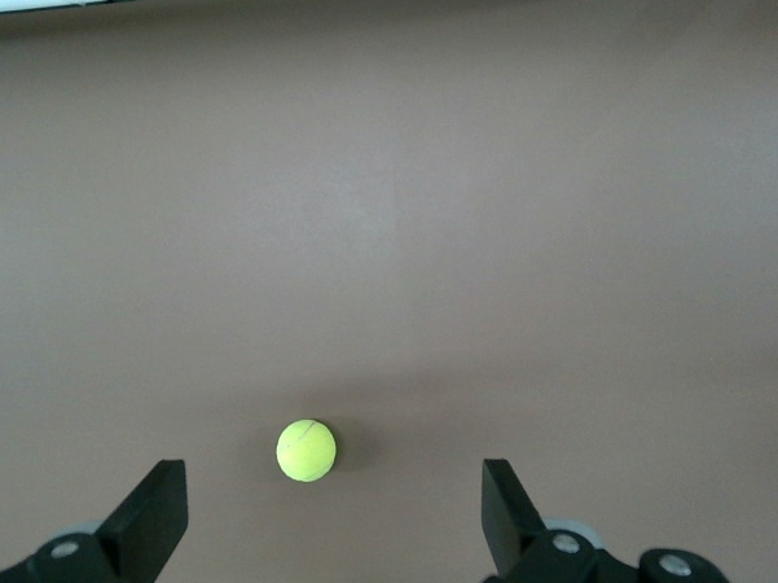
Ignoring sideways offset, the tennis ball is ahead of the fingertips along the gripper's pointing direction by 376 millimeters.
Centering the tool tip on the tennis ball calls for a sideways translation of 57 millimeters left.
